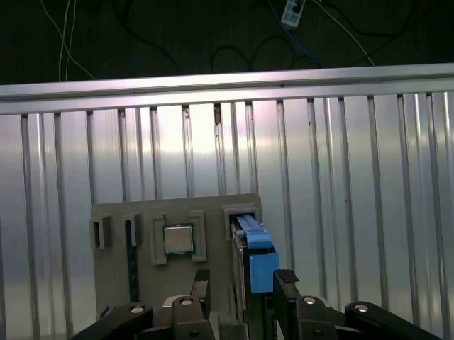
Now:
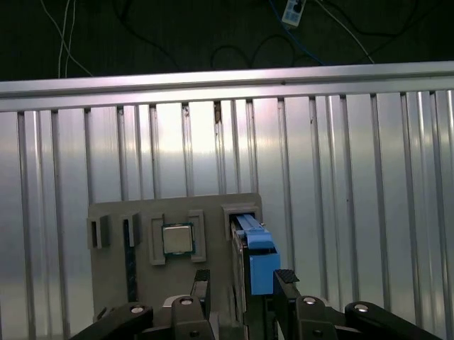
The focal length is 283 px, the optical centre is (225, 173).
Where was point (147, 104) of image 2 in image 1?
[149, 106]
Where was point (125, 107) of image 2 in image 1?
[127, 109]
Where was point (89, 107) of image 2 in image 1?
[91, 109]
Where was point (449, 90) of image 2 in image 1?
[445, 92]
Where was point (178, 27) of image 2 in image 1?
[178, 28]
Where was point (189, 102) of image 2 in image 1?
[190, 104]
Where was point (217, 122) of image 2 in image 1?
[217, 124]
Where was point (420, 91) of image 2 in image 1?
[416, 93]
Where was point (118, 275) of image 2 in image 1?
[121, 275]
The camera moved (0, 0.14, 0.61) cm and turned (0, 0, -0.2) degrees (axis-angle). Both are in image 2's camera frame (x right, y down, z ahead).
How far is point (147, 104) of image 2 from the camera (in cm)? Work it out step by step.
Same point in image 1: (149, 106)
Lens distortion: small
Without the rotation = (149, 106) rotated by (0, 0, 0.2) degrees = (149, 106)
Shift in x = 149 - 147 = 2 px, too small to triangulate
Depth ≈ 35.0 cm
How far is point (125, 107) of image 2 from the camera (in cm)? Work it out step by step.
Same point in image 1: (127, 109)
Lens distortion: small
Without the rotation = (127, 109) rotated by (0, 0, 0.2) degrees = (127, 109)
Shift in x = 127 - 125 = 2 px, too small to triangulate
Depth ≈ 34.7 cm
